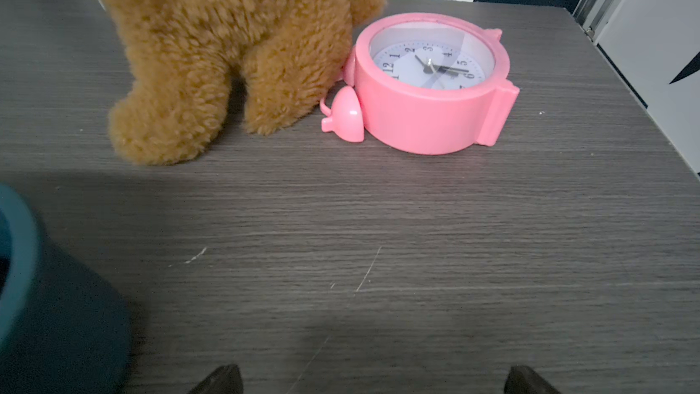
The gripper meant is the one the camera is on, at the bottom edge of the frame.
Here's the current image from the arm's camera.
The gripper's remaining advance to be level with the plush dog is 11.6cm.
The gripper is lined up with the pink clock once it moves 2.7cm right and 7.4cm up.
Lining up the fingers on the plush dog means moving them 9.3cm left and 10.8cm up.
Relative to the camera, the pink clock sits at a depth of 16.7cm.
